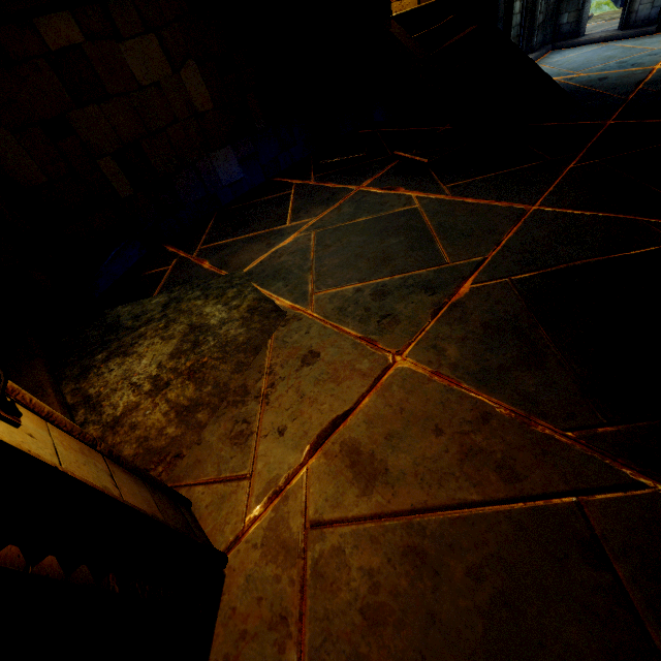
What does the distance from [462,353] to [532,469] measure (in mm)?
979

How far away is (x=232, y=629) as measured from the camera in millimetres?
1814

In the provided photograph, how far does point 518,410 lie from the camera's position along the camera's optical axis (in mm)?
2268

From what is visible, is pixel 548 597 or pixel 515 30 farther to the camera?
pixel 515 30

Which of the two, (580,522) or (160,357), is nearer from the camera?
(580,522)

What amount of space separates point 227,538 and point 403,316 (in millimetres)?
2280

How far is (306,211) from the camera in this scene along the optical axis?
553cm

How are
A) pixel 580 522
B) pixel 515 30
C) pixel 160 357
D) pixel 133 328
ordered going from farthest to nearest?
pixel 515 30
pixel 133 328
pixel 160 357
pixel 580 522

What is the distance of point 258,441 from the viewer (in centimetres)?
262

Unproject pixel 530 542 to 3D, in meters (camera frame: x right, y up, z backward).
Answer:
(1.06, -1.13, -1.76)

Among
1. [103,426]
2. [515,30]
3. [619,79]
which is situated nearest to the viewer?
[103,426]

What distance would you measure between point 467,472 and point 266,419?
1.54 m

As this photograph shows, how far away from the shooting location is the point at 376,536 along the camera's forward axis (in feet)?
6.41

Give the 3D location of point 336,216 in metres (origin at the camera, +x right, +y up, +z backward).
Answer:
(0.09, 1.76, -5.11)

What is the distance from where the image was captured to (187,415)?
291 cm

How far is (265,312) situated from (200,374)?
0.99m

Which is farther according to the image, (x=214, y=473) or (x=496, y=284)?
(x=496, y=284)

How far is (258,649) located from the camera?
1.73 m

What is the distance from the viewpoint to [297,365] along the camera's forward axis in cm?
309

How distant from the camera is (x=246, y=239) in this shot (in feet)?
17.5

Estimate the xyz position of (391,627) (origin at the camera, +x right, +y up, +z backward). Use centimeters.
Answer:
(31, -149, -166)

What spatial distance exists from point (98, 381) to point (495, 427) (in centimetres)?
359

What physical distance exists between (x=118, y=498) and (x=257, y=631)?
3.63 ft
